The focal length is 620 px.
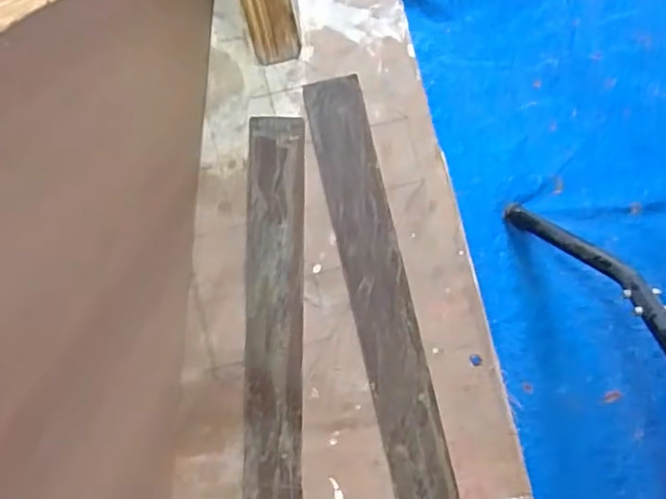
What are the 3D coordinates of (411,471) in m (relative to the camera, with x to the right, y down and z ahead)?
(0.059, 0.167, 0.454)

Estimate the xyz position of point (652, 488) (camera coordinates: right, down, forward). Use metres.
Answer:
(0.529, 0.397, 0.968)

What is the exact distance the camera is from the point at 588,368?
100.0cm

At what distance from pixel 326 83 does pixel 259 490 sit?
0.32 meters

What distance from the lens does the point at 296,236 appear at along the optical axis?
0.49 m

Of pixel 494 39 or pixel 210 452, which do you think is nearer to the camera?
pixel 210 452

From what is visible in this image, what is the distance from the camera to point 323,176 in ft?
1.64

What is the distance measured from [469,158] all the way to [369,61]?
0.60 metres

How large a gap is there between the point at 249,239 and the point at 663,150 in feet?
2.80

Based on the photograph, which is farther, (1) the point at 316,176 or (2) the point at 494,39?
(2) the point at 494,39

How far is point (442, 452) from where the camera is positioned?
45.3 centimetres

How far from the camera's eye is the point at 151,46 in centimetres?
41.9

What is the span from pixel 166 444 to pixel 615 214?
854mm

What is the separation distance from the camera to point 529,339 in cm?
101.5

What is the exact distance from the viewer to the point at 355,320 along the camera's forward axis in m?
0.47

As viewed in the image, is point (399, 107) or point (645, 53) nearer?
point (399, 107)

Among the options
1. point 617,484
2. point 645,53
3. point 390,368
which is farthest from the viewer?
point 645,53

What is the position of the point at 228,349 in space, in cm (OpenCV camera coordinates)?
(-8.0, 7.9, 48.7)

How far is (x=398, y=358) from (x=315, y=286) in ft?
0.28

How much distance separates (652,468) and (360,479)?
74.9cm

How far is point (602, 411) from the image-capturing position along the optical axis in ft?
3.23

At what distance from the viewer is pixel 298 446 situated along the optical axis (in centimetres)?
46.4

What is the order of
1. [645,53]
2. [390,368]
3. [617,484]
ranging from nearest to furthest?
[390,368] → [617,484] → [645,53]
